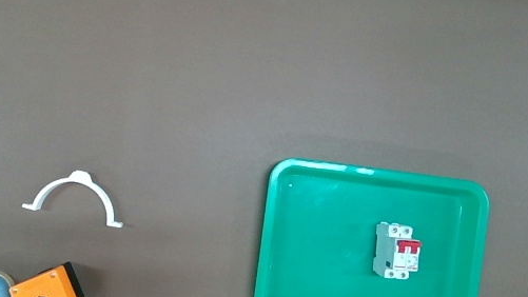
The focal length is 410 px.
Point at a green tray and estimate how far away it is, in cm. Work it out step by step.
Pixel: (325, 208)
Edge pixels: (262, 243), (479, 270)
Size in pixels = √((479 − 262)² + (270 − 243)²) = 219 px
Actual size ≈ 32.8 cm
Depth = focal length × actual size / size in pixels = 410 × 32.8 / 219 = 61.4 cm
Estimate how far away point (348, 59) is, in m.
0.63
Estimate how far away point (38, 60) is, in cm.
62.3
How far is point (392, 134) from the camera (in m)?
0.63
